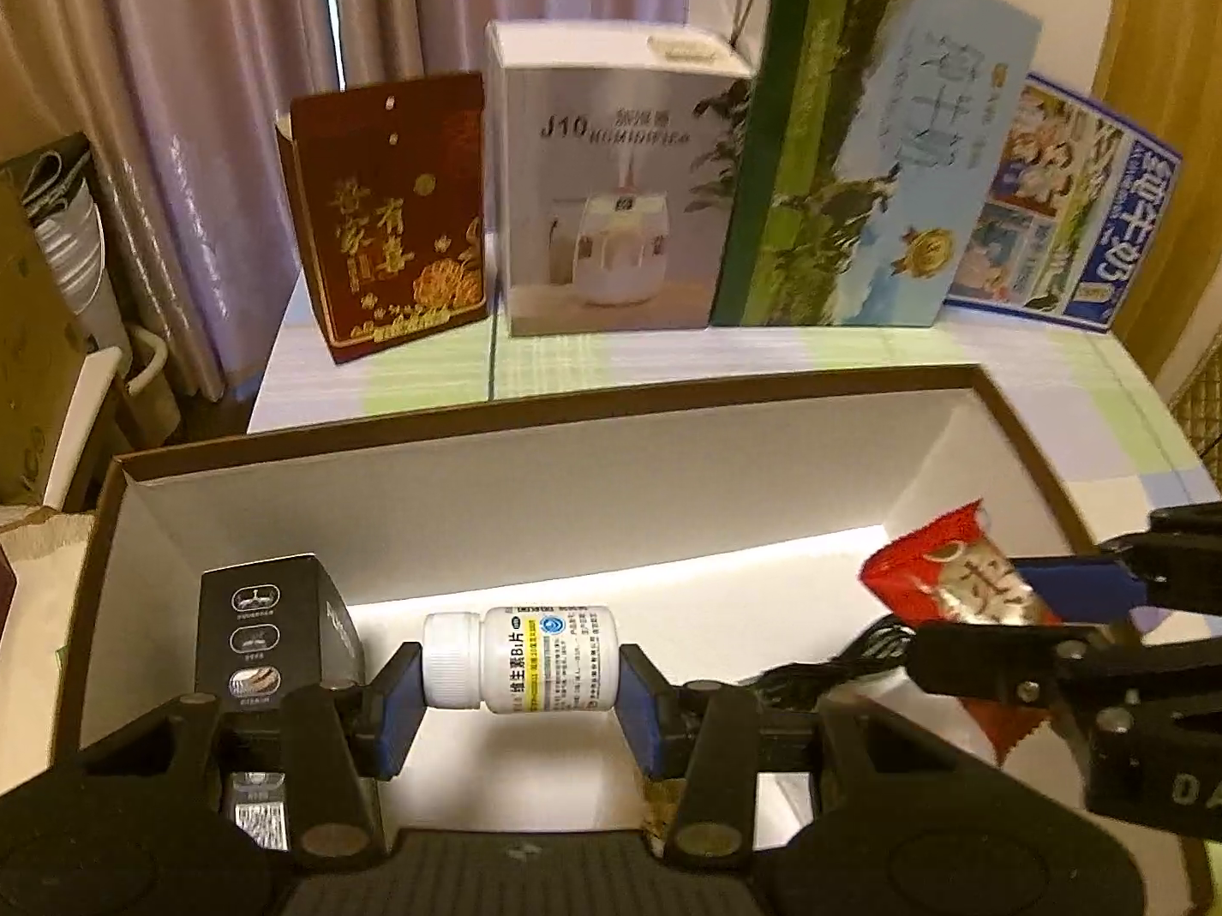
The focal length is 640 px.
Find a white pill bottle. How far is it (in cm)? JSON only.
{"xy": [507, 660], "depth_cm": 14.0}
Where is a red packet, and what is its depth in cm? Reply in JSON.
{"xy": [941, 571], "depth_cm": 13.6}
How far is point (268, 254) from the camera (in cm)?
126.6
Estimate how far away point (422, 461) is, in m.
0.21
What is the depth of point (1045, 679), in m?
0.09
